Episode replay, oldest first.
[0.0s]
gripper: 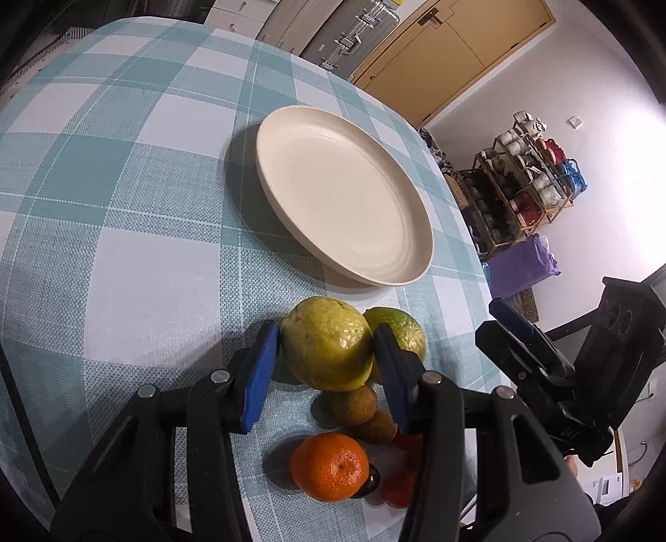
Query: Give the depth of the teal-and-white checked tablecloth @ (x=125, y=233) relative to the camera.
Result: Looks like 11 centimeters.
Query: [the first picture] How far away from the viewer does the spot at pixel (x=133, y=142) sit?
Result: The camera is 13 centimeters from the spot at pixel (x=133, y=142).
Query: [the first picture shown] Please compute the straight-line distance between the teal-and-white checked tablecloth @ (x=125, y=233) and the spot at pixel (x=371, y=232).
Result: approx 20 centimeters
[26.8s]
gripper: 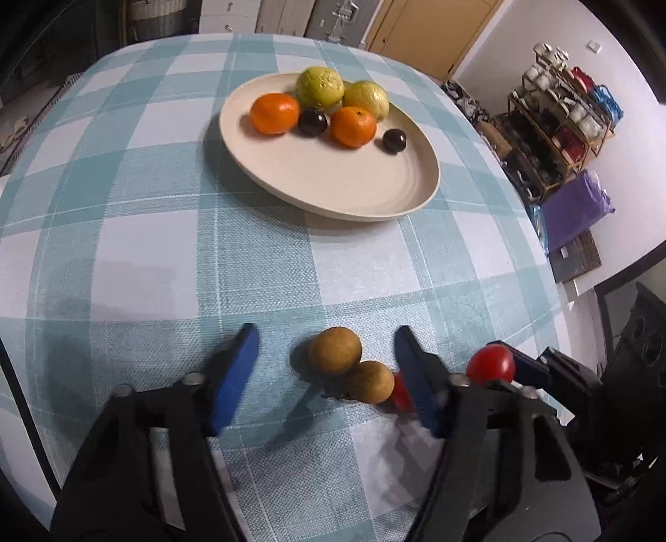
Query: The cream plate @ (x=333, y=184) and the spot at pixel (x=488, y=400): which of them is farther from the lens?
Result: The cream plate @ (x=333, y=184) is further.
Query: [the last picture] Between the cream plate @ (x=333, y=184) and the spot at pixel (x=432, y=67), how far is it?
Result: I'd say 302 centimeters.
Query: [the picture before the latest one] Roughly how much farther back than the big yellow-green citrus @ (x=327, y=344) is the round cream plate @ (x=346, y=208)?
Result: The round cream plate @ (x=346, y=208) is 11 centimeters farther back.
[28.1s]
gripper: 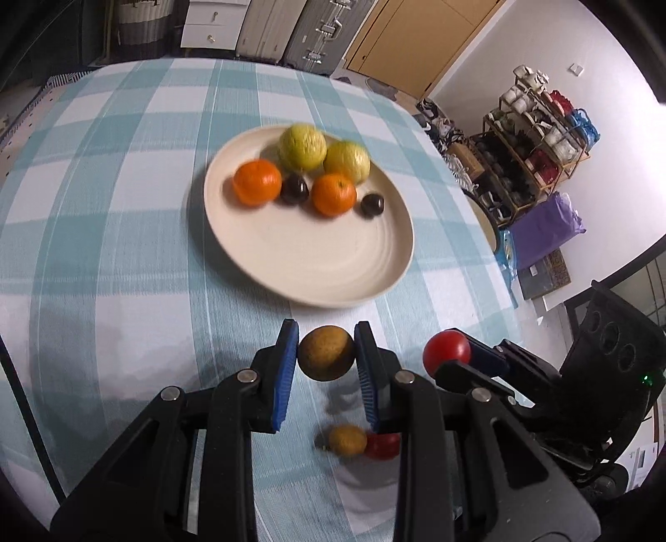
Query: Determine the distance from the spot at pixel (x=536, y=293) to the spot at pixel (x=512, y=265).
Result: Looks like 65 centimeters.
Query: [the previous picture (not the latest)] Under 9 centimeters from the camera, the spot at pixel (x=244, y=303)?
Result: No.
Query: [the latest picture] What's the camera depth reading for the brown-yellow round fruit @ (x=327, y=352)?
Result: Its depth is about 11 centimeters.
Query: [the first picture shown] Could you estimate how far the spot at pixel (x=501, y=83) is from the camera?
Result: 185 centimeters or so.
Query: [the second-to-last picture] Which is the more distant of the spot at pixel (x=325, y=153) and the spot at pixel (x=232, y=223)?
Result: My answer is the spot at pixel (x=325, y=153).
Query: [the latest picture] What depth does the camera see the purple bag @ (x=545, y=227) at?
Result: It's roughly 113 centimeters from the lens.
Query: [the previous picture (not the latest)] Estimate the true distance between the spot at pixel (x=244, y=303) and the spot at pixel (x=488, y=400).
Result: roughly 14 centimeters
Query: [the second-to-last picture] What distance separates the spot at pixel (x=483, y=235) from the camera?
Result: 24 centimeters, roughly.
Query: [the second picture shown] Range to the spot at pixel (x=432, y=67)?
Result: It's 204 centimeters away.
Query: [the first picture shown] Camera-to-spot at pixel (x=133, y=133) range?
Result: The spot at pixel (x=133, y=133) sits about 14 centimeters away.
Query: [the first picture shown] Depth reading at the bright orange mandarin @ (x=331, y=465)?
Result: Somewhere near 11 centimeters.
